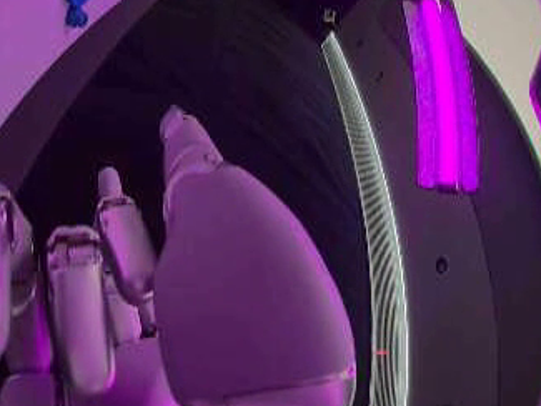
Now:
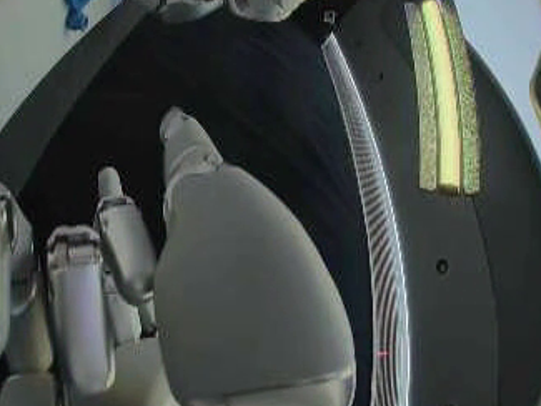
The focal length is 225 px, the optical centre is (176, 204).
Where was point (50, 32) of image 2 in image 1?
[50, 29]
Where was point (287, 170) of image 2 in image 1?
[286, 170]
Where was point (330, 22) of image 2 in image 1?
[330, 21]
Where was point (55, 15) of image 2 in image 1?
[55, 12]
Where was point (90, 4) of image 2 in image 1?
[90, 1]
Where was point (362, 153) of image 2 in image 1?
[361, 154]
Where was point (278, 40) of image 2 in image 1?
[278, 40]
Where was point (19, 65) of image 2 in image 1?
[18, 62]
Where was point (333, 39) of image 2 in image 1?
[333, 38]
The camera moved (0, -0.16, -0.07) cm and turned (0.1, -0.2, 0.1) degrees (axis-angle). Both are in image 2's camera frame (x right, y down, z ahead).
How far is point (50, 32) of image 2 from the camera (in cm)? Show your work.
Same point in image 1: (50, 29)
Lens distortion: too large to triangulate
Estimated depth: about 18.6 cm
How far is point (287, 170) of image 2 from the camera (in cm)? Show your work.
Same point in image 1: (286, 170)
Lens distortion: too large to triangulate
Estimated depth: about 94.7 cm
